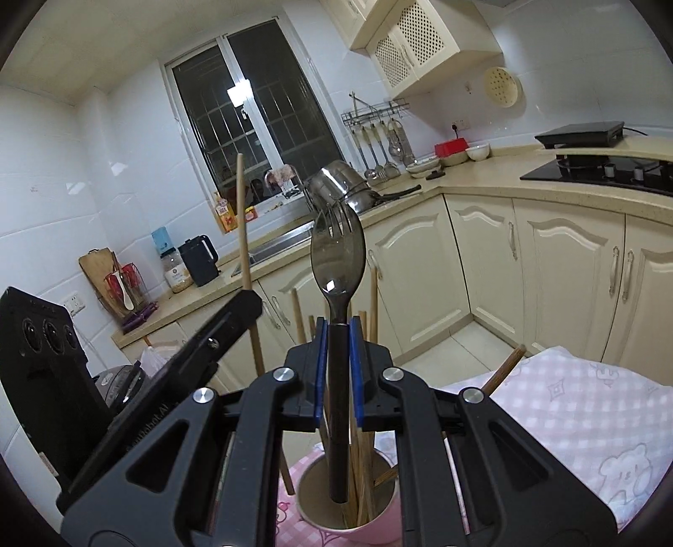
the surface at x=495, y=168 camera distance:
93.9 cm
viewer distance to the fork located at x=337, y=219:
15.9 cm
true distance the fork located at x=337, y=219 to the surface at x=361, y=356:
9.2 cm
